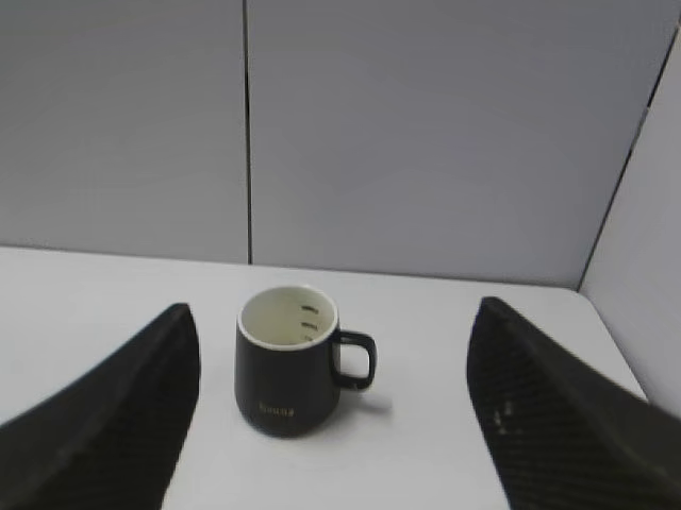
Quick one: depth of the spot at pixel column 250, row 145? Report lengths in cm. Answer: About 54.2 centimetres.
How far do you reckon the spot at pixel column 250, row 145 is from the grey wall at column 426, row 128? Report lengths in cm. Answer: About 18.0 centimetres.
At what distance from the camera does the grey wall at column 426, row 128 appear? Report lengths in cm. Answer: About 52.2 centimetres.
